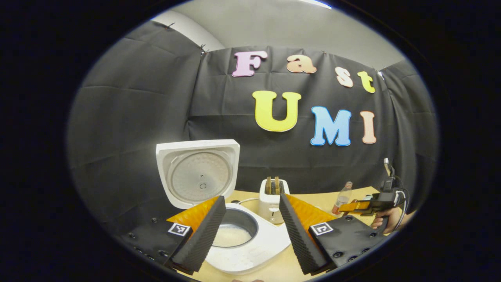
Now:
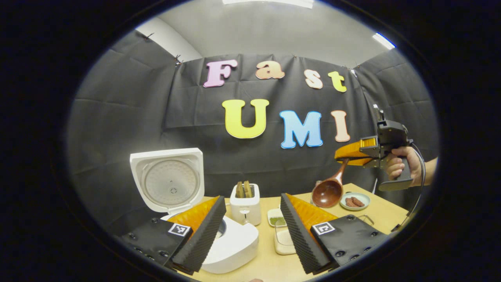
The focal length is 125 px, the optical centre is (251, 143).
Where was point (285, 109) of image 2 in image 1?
[317, 105]
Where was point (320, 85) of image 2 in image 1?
[350, 84]
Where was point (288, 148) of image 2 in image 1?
[317, 145]
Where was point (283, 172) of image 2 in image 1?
[309, 169]
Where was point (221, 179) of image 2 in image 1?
[244, 172]
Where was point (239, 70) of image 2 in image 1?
[269, 61]
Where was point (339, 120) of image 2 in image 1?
[367, 121]
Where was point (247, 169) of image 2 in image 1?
[274, 164]
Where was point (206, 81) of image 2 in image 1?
[235, 71]
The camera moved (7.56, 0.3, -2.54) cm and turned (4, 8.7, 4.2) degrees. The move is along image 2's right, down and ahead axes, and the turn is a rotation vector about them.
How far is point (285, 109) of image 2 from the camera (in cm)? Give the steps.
In image 1: (317, 105)
Lens distortion: too large to triangulate
Depth by eye ≈ 90.0 cm
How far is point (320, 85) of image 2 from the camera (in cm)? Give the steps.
In image 1: (350, 84)
Lens distortion: too large to triangulate
Depth by eye ≈ 88.7 cm
